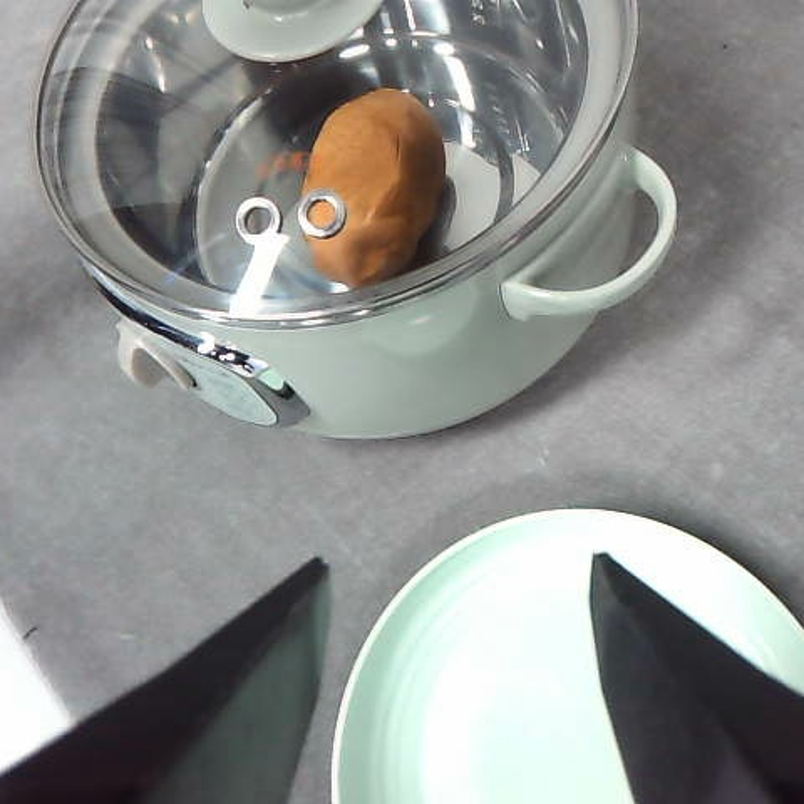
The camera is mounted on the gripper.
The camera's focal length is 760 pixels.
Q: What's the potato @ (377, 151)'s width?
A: It measures about 5.8 centimeters.
